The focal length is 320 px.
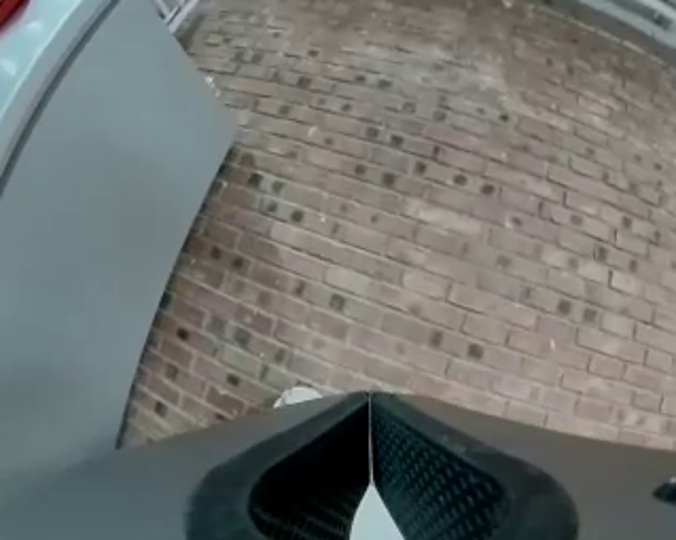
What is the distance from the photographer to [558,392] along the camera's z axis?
673mm

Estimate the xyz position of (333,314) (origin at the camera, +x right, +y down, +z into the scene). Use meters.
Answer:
(-0.011, 0.109, 0.781)

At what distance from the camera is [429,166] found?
2.598 ft

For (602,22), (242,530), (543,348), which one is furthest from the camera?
(602,22)

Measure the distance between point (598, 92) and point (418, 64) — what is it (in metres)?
0.606

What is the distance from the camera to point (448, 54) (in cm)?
82.9

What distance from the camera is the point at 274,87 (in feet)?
2.931

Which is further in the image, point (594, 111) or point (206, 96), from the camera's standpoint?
point (594, 111)

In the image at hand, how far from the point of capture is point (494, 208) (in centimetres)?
75.4

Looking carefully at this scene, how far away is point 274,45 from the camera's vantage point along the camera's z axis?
36.24 inches

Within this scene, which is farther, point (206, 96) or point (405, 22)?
point (405, 22)

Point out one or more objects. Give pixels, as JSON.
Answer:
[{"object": "grey cabinet", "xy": [37, 234]}]

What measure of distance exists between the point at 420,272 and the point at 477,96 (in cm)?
55.2

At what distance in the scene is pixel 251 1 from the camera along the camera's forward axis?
3.195 feet

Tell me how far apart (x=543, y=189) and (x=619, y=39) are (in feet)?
2.664

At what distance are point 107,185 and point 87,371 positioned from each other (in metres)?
0.404

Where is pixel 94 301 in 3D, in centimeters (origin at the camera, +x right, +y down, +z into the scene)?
(-48.8, 7.1, 56.6)

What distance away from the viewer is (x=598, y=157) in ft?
2.373
